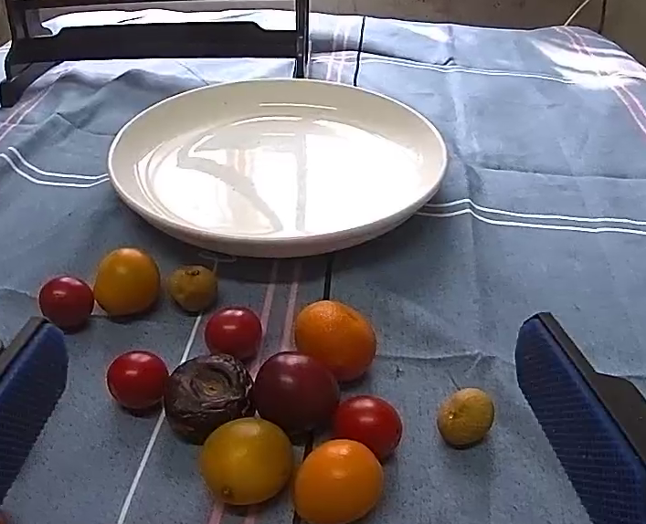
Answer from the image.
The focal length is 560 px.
lens-to-spot at (x=344, y=492) distance (cm) = 21
farther object (the spot at (x=207, y=222) | the spot at (x=456, y=355)) = spot at (x=207, y=222)
the spot at (x=491, y=11) distance to camera (cm) = 117
Euclidean the spot at (x=350, y=269)–the spot at (x=429, y=253) (cm) = 6
the spot at (x=350, y=269)-the spot at (x=310, y=93) closer to camera = spot at (x=350, y=269)
